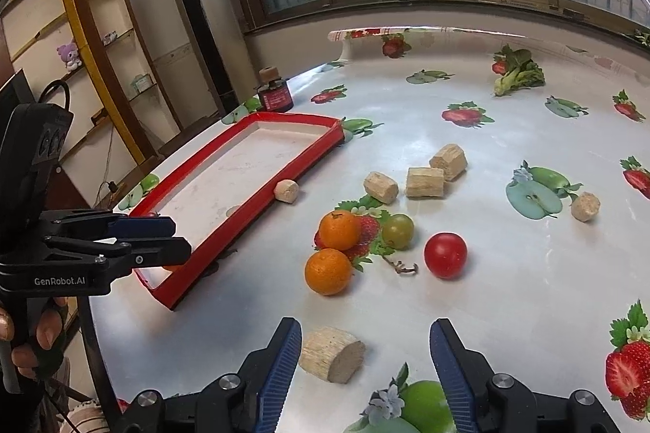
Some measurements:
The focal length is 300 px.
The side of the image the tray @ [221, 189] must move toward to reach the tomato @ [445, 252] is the right.
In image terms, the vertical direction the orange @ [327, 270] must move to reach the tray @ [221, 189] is up.
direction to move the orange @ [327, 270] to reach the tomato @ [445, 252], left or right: right
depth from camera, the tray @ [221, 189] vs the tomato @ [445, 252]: farther
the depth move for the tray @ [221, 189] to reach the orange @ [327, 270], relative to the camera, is closer
